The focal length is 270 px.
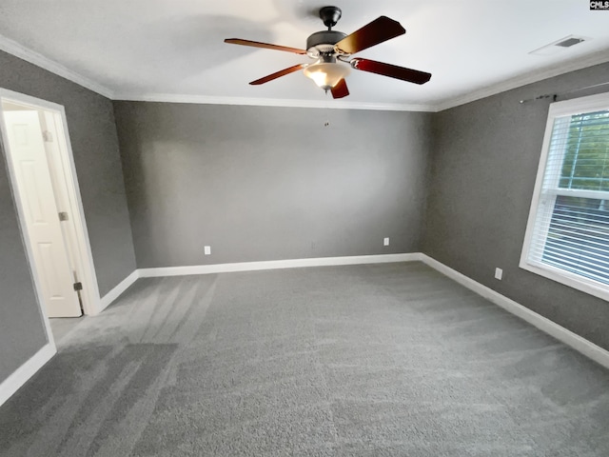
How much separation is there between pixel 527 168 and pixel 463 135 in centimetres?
97

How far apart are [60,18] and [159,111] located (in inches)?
70.7

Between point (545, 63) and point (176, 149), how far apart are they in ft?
12.5

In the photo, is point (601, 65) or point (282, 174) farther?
point (282, 174)

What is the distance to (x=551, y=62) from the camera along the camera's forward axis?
7.06 feet

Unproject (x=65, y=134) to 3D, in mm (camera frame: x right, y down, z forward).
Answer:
(-2130, -834, 2363)

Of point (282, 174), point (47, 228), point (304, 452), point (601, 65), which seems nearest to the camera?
point (304, 452)

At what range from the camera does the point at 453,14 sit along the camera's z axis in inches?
58.7

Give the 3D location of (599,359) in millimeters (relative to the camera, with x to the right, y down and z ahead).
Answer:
(2251, 1000, 2029)

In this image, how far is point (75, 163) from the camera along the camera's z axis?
2496mm

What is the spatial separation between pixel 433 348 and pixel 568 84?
2.47m

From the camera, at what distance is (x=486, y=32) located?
5.56 ft

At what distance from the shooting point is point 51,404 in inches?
66.2

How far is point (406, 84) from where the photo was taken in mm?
2738

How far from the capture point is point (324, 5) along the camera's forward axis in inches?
54.8

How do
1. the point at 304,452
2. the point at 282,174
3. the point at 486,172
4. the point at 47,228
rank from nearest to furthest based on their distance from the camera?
the point at 304,452
the point at 47,228
the point at 486,172
the point at 282,174

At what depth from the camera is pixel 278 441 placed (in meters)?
1.45

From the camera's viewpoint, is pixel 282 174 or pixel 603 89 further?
pixel 282 174

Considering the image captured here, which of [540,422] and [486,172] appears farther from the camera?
[486,172]

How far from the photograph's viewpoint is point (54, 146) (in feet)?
7.68

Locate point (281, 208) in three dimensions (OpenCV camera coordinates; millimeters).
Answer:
(-331, -290, 3770)

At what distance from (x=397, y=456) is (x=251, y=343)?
132 centimetres

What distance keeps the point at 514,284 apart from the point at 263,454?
2814mm
